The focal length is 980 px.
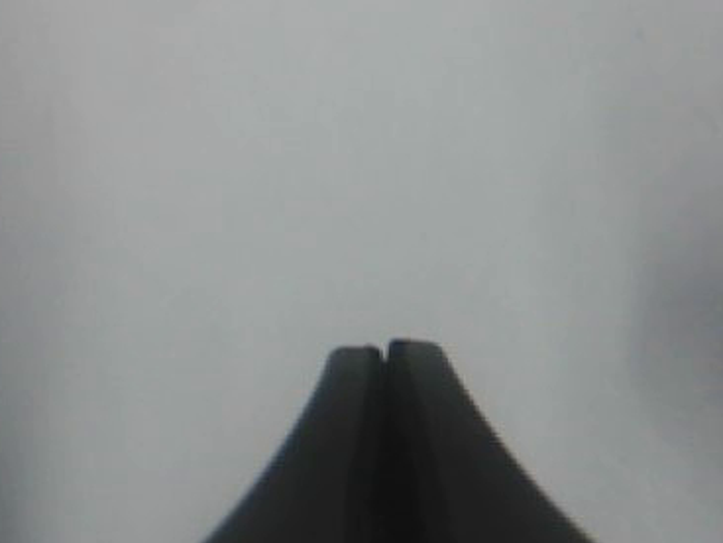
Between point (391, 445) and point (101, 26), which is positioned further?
point (101, 26)

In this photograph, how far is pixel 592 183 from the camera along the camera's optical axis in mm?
194

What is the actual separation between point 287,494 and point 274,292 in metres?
0.14

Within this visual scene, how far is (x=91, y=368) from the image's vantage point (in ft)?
0.83

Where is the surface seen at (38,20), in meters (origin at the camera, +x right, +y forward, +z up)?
(-0.087, 0.262, 0.068)

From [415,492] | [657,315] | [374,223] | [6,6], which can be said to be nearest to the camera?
[415,492]

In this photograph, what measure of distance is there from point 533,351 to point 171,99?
0.357 feet

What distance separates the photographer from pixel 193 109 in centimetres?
23.9

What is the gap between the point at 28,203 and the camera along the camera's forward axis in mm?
263

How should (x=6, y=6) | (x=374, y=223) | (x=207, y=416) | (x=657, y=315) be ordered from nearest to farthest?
(x=657, y=315), (x=374, y=223), (x=207, y=416), (x=6, y=6)

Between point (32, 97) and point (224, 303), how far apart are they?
8.3 centimetres

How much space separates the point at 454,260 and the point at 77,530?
0.396 feet

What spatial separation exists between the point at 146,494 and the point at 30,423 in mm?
40

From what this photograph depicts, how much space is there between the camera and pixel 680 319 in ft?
0.61

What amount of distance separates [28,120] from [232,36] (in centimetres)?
6.7

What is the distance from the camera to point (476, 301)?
206 mm

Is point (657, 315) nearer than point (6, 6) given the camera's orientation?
Yes

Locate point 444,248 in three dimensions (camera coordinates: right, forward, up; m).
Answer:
(0.018, 0.209, 0.005)

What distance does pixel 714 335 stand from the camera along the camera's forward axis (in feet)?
0.61

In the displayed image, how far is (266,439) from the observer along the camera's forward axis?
229 millimetres

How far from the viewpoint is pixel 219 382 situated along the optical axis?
235 mm

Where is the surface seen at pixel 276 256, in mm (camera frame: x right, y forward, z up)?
(-20, 228, 3)

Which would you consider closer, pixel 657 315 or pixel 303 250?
pixel 657 315
